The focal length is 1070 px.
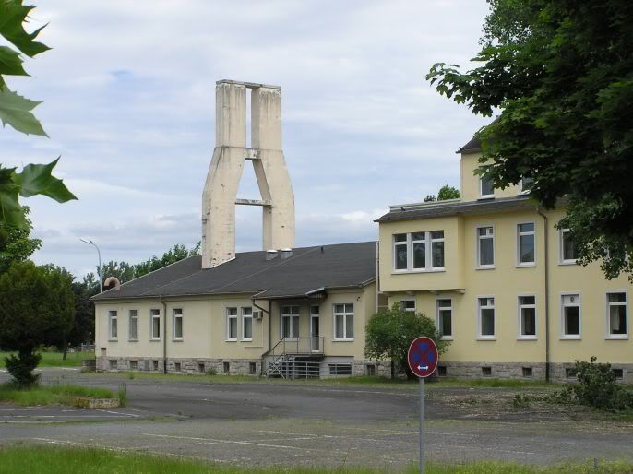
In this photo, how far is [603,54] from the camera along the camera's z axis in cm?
1315

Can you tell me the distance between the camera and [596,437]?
2033 centimetres

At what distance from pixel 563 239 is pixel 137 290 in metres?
29.5

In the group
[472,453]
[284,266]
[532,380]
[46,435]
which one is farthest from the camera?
[284,266]

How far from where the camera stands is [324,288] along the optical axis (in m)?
50.6

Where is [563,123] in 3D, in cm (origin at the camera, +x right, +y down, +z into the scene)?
(295, -136, 1283)

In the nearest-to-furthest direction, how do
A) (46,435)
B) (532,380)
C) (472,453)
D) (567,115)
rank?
(567,115), (472,453), (46,435), (532,380)

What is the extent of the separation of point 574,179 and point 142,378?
136 feet

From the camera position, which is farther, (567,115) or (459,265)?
(459,265)

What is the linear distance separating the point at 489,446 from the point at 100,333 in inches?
1965

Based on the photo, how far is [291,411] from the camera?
28.7 meters

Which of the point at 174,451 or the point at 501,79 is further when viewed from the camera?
the point at 174,451

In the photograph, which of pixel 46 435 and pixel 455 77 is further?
pixel 46 435

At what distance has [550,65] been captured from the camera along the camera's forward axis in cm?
1395

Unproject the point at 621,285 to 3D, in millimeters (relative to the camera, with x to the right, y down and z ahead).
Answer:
(11815, 1877, 41531)

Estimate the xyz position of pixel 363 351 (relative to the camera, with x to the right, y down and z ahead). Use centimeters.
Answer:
(215, 529, 4941)

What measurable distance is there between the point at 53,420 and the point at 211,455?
9085 millimetres

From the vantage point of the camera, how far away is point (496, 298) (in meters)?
45.5

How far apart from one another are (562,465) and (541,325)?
29398 millimetres

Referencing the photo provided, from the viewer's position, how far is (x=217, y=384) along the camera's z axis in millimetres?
45812

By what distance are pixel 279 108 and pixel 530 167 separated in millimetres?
53174

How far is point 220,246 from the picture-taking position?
63781 millimetres

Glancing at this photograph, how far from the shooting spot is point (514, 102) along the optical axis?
13664mm
